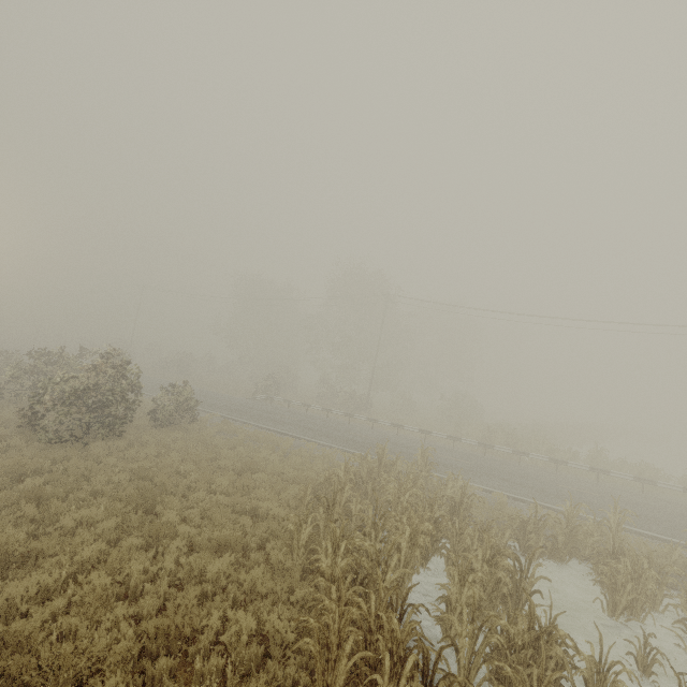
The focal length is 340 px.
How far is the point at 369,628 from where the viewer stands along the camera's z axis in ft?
15.0

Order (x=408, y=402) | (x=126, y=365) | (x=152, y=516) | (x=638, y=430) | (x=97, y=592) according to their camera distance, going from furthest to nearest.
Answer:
1. (x=638, y=430)
2. (x=408, y=402)
3. (x=126, y=365)
4. (x=152, y=516)
5. (x=97, y=592)

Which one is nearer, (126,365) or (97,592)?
(97,592)

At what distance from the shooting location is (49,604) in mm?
5461

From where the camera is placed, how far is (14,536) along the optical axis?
22.3 ft

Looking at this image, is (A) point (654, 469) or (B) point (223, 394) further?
(B) point (223, 394)

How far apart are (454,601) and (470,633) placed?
1.59 metres

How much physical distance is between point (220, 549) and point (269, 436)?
9.79m

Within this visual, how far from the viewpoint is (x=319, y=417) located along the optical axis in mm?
27766

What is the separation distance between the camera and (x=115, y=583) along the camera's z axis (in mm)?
6332

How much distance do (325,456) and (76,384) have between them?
422 inches

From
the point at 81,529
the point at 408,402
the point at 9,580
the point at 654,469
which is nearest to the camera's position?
the point at 9,580

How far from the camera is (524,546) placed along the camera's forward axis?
34.1 ft

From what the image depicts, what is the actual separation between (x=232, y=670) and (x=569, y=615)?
8.26m

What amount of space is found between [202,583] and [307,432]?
14.3m

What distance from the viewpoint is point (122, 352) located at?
23.2 metres

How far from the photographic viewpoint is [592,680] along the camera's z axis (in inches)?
203

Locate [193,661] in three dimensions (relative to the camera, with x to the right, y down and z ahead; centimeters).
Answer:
(-231, 491, 530)

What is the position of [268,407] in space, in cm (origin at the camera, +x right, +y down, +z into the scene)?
(-617, 528, 2839)

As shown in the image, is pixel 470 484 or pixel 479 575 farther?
pixel 470 484
